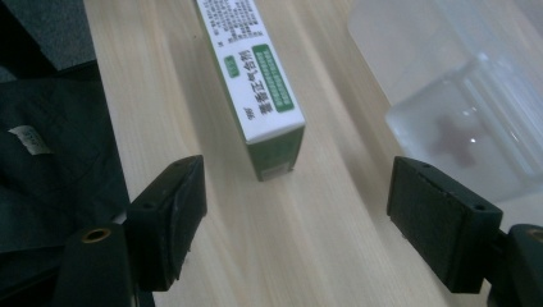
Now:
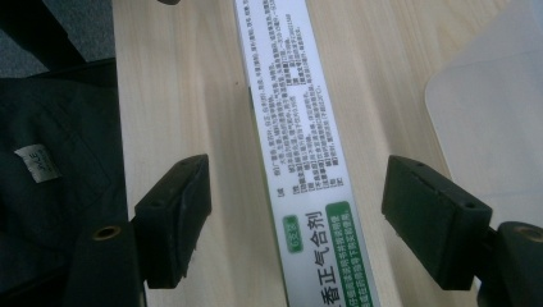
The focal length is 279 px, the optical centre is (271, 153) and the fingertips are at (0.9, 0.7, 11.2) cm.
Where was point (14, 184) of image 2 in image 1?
[12, 156]
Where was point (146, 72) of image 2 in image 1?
[118, 38]
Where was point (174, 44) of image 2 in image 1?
[139, 13]
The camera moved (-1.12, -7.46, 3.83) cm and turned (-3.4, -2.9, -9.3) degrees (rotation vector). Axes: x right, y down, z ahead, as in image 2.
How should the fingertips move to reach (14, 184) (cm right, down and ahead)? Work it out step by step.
In image 1: (12, 156)
Lens distortion: small
Corrected for the turn = (12, 156) rotated by (3.4, 2.9, 9.3) degrees = (40, 101)
Shift in y = 101 - 184 = -83 px
Pixels from centre = 101 - 153 = -52 px
Depth = (focal length · move down - pixels from centre · move ahead) / shift = (279 · (-7.46) - (-52) · 3.83) / (-83) = (-2081.34 - (-199.16)) / (-83) = -1882.18 / (-83) = 22.7 cm
Right of the camera = (x - centre x) · depth / focal length = (14 - 271) · 22.7 / 279 = -20.9 cm
Down from the camera = (y - centre y) · depth / focal length = (184 - 153) · 22.7 / 279 = 2.5 cm
From the fingertips = (right, down, depth) - fingertips = (-20.9, 2.5, 22.7) - (0.9, 0.7, 11.2) = (-21.8, 1.8, 11.5) cm
Between the fingers? no
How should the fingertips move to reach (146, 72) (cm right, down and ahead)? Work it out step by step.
In image 1: (118, 38)
Lens distortion: small
Corrected for the turn = (118, 38) rotated by (3.4, 2.9, 9.3) degrees = (154, -1)
Shift in y = -1 - 72 = -73 px
Pixels from centre = -1 - 153 = -154 px
Depth = (focal length · move down - pixels from centre · move ahead) / shift = (279 · (-7.46) - (-154) · 3.83) / (-73) = (-2081.34 - (-589.82)) / (-73) = -1491.52 / (-73) = 20.4 cm
Right of the camera = (x - centre x) · depth / focal length = (146 - 271) · 20.4 / 279 = -9.1 cm
Down from the camera = (y - centre y) · depth / focal length = (72 - 153) · 20.4 / 279 = -5.9 cm
From the fingertips = (right, down, depth) - fingertips = (-9.1, -5.9, 20.4) - (0.9, 0.7, 11.2) = (-10.0, -6.6, 9.2) cm
Between the fingers? no
